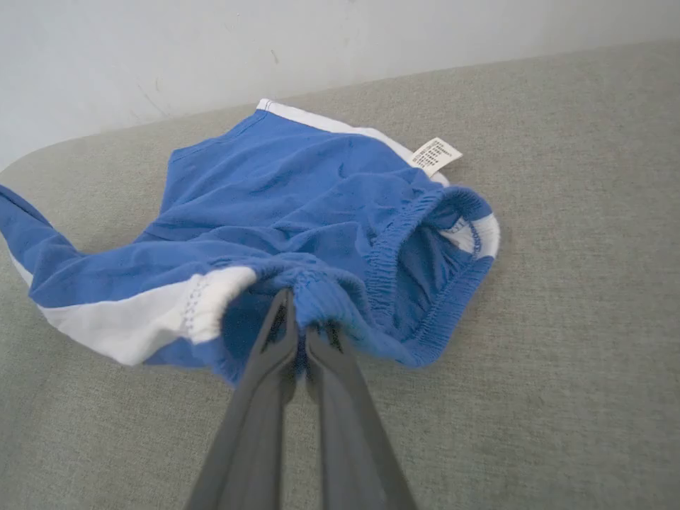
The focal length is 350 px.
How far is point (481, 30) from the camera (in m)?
0.402
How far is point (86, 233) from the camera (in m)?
0.352
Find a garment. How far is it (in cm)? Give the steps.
Position in the image: (299, 210)
Edge pixels: (14, 262), (495, 219)
Size in the image = √((495 - 14)² + (262 - 219)²) = 483 px
Physical size ≈ 29.0 cm
Depth = focal length · physical size / size in the image = 350 · 29.0 / 483 = 21.0 cm
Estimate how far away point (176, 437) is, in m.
0.198
